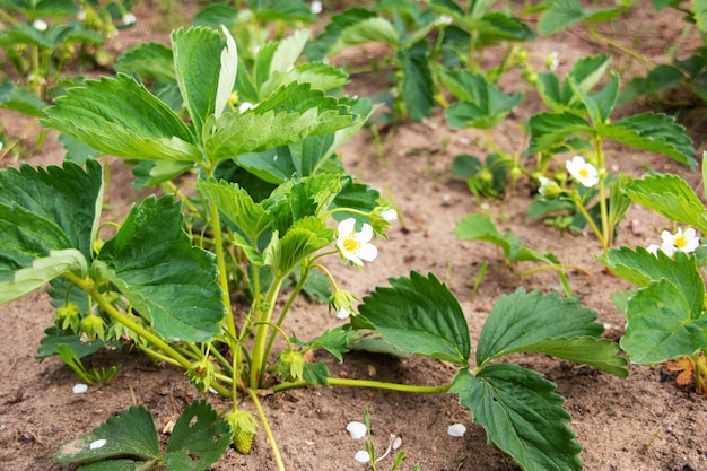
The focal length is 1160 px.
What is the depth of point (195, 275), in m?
0.494
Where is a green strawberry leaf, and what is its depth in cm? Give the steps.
Pixel: (122, 121)
Edges: (54, 101), (200, 153)
Size in the image = sqrt((200 - 54)^2 + (153 - 101)^2) = 155 px
Real size ≈ 7.0 cm
Depth = focal length * real size / size in the image = 1160 * 7.0 / 155 = 52.4 cm
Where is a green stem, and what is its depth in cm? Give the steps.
Pixel: (369, 384)
Edges: (272, 386), (451, 386)
Size in the image = 451 - 272 = 179 px
Real size ≈ 9.0 cm
Depth = focal length * real size / size in the image = 1160 * 9.0 / 179 = 58.3 cm
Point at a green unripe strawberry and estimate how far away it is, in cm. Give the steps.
Pixel: (242, 429)
Edges: (239, 410), (245, 453)
Size in the image = sqrt((245 - 239)^2 + (453 - 410)^2) = 43 px
Real size ≈ 2.0 cm
Depth = focal length * real size / size in the image = 1160 * 2.0 / 43 = 54.0 cm
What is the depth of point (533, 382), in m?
0.553
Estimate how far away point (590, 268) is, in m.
0.705
